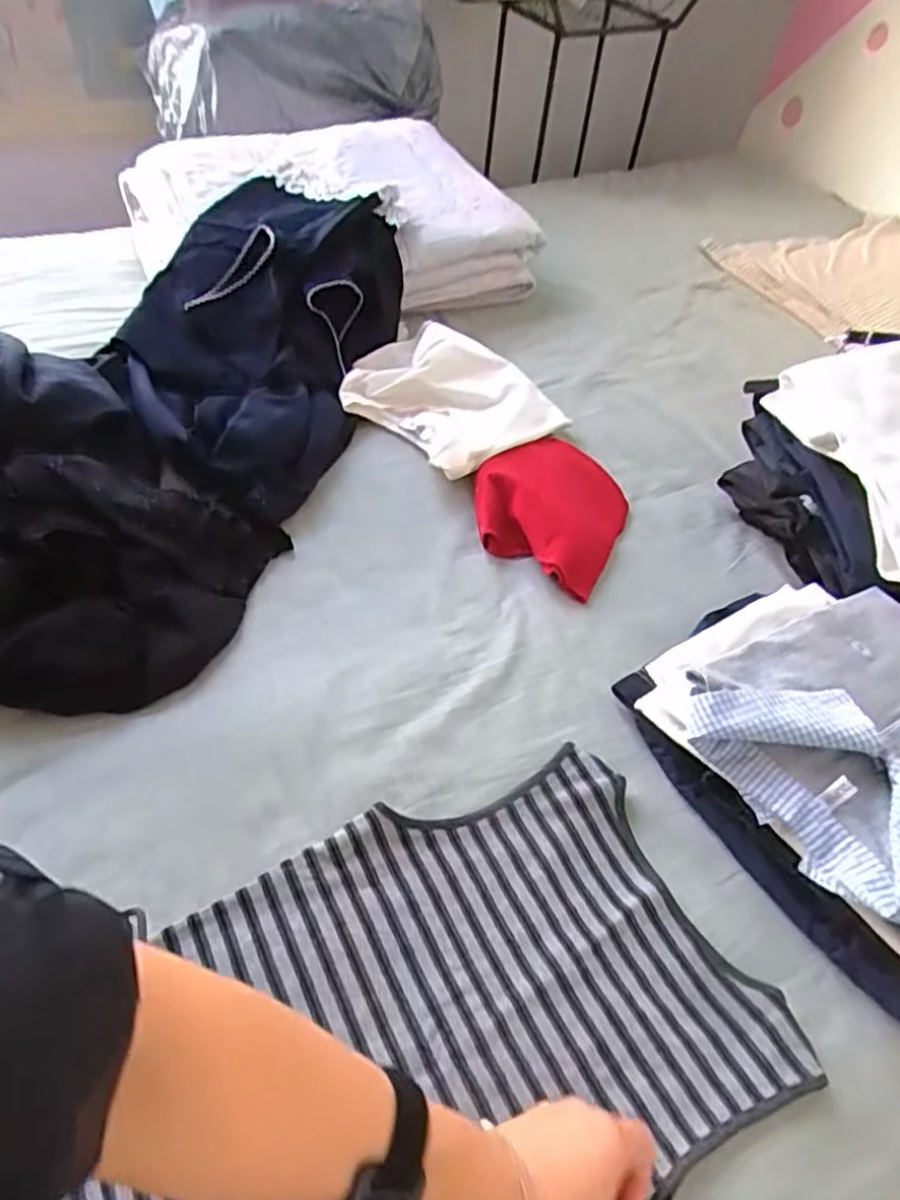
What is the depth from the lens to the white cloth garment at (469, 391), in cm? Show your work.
Edge pixels: (340, 390), (569, 424)
Real size across the view ≈ 29.1 cm
Size in pixels = √((569 - 340)² + (424 - 390)²) = 232 px
Focal length ≈ 720 px
Distance = focal length × real size / size in pixels = 720 × 29.1 / 232 = 90.3 cm
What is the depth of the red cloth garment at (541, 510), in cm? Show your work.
Edge pixels: (477, 469), (616, 543)
Real size across the view ≈ 17.3 cm
Size in pixels = √((616 - 477)² + (543 - 469)²) = 157 px
Distance = focal length × real size / size in pixels = 720 × 17.3 / 157 = 79.3 cm
